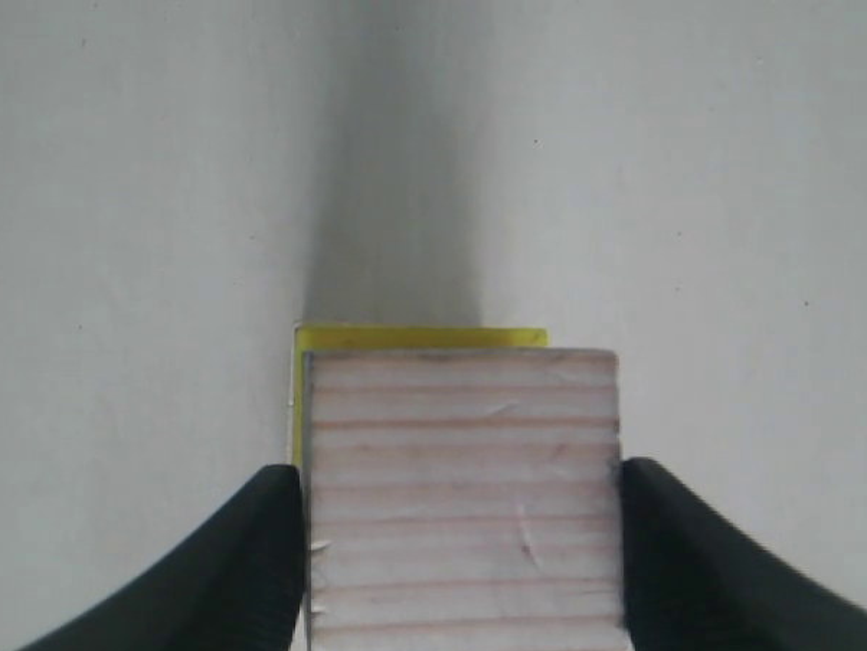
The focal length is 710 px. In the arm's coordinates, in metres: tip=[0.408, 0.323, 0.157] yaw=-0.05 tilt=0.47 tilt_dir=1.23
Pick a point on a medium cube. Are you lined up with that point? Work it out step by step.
Medium cube: pixel (464, 497)
Going straight down, the gripper lands at: (459, 516)
Gap right in the picture ≈ -0.001 m
Gap up in the picture ≈ 0.005 m
Picture right, in the arm's axes = (cos(yaw), sin(yaw)) = (cos(-0.05), sin(-0.05)) = (0.999, -0.050)
Picture up, in the arm's axes = (-sin(yaw), cos(yaw)) = (0.050, 0.999)
Move = gap right × picture right + gap up × picture up = -0.001 × (0.999, -0.050) + 0.005 × (0.050, 0.999) = (-0.001, 0.005) m
Goal = tip + move = (0.408, 0.323) + (-0.001, 0.005) = (0.407, 0.328) m
Length of the move = √((-0.001)² + 0.005²) = 0.005 m
Lined up (within 0.02 m)? 0.005 < 0.02, so yes
